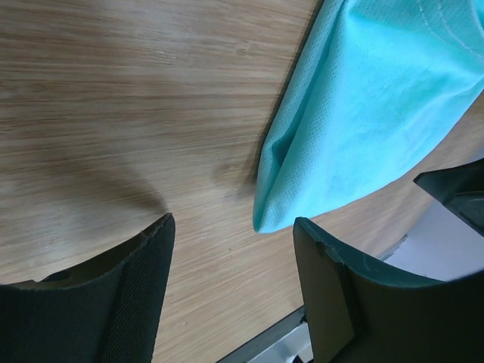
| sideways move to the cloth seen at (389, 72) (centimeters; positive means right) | 8.6 |
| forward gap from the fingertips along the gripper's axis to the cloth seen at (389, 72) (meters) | 0.072 |
